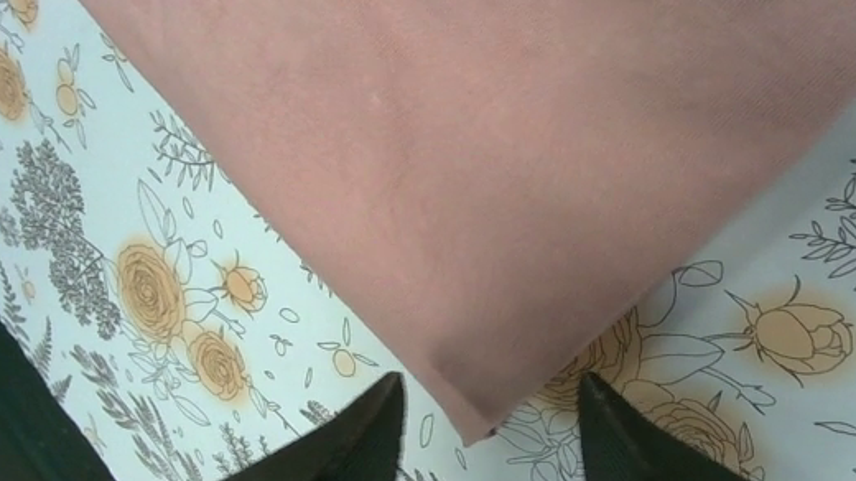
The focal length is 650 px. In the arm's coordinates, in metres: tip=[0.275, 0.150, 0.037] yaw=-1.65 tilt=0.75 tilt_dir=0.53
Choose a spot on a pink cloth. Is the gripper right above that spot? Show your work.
Pink cloth: at (493, 107)
Where the gripper would land: (521, 364)
Error right in the image: about -0.005 m
Error up in the image: about 0.062 m
Image right, in the arm's axes = (cos(yaw), sin(yaw)) = (cos(-1.65), sin(-1.65)) = (-0.079, -0.997)
Image up, in the arm's axes = (-sin(yaw), cos(yaw)) = (0.997, -0.079)
Move = error right * image right + error up * image up = -0.005 * (-0.079, -0.997) + 0.062 * (0.997, -0.079) = (0.062, 0.000) m
Goal = tip + move = (0.275, 0.150) + (0.062, 0.000) = (0.337, 0.150) m
Length of the move = sqrt(0.062^2 + 0.000^2) = 0.062 m
Lined up (within 0.02 m)? 0.062 >= 0.02, so no
